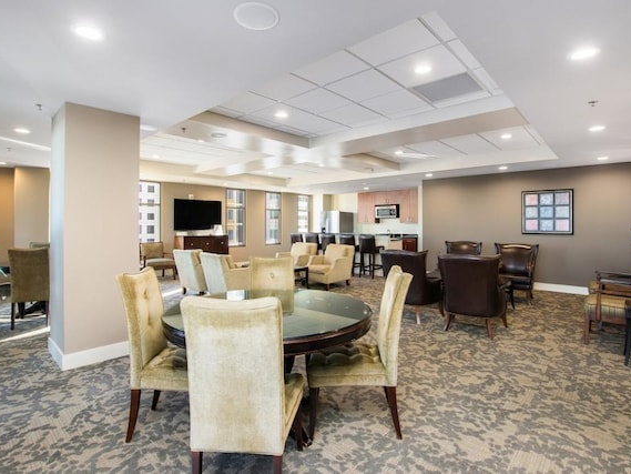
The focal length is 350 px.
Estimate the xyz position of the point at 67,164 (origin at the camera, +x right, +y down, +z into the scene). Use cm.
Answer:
(-226, -65, 312)

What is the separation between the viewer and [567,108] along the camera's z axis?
11.0 ft

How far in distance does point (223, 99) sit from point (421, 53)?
172 cm

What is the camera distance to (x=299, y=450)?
202 centimetres

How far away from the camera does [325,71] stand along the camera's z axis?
3.13 meters

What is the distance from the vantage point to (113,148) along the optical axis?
11.1ft

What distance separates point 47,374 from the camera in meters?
3.02

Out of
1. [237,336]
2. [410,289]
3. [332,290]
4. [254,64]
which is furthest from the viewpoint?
[332,290]

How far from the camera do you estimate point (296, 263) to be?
7.30 meters

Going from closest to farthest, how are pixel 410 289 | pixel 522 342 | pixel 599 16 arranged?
pixel 599 16 → pixel 522 342 → pixel 410 289

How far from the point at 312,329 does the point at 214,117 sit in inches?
126

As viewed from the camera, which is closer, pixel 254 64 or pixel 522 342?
pixel 254 64

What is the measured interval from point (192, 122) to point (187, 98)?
1.07m

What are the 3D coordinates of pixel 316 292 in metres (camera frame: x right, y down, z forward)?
(0.01, 0.50, 3.15)

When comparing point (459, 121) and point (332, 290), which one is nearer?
point (459, 121)

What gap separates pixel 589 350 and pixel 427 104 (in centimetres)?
311

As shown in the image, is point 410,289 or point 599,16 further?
point 410,289

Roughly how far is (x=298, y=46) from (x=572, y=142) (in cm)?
434

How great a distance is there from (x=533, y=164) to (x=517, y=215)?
129 centimetres

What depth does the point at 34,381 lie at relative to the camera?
2890 mm

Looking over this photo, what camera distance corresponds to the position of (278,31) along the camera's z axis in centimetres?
204

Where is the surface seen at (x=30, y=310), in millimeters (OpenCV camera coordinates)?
(-4075, 1047, 4902)

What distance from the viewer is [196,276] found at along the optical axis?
607 cm
